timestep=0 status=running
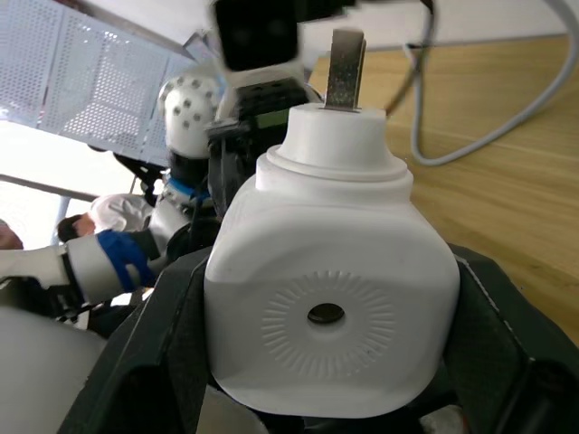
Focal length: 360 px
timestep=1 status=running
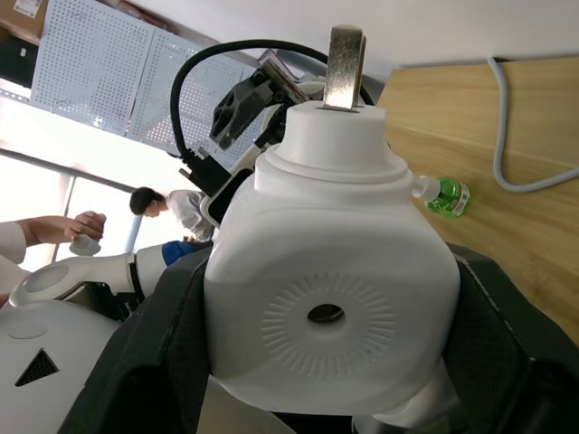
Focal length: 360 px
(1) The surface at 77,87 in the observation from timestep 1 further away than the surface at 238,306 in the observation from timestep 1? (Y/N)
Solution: Y
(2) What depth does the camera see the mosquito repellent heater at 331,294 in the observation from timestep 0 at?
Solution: roughly 7.6 cm
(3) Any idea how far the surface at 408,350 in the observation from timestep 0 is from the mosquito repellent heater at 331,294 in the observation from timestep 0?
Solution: roughly 2.4 cm
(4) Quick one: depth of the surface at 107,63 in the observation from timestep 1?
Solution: roughly 112.5 cm
